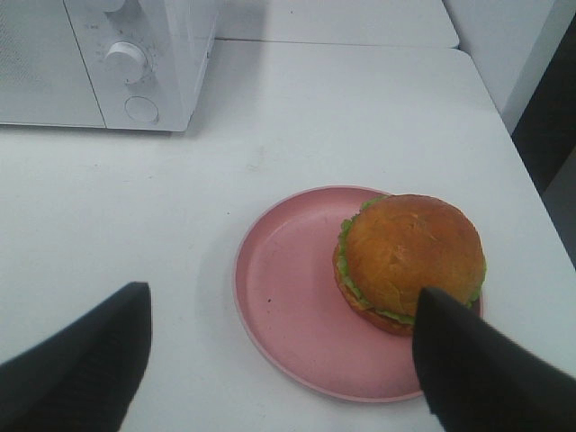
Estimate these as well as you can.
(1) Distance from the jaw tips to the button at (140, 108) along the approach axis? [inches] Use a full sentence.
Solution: The axial distance from the jaws to the button at (140, 108) is 15.9 inches.
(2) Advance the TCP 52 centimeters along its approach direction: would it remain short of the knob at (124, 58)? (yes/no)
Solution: no
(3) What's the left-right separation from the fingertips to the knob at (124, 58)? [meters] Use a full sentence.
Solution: Taken left-right from the claw, the knob at (124, 58) is located 0.151 meters left.
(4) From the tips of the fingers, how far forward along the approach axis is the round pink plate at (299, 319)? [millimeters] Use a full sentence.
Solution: Along the gripper's pointing direction, the round pink plate at (299, 319) lies ahead of the fingertips by 208 millimeters.
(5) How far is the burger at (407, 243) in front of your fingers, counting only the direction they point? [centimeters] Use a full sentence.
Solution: Looking down the gripper's axis, the fingertips are behind the burger at (407, 243) by 17.8 centimeters.
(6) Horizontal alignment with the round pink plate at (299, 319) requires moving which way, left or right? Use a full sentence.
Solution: In the photo, the round pink plate at (299, 319) is found to the right of the gripper.
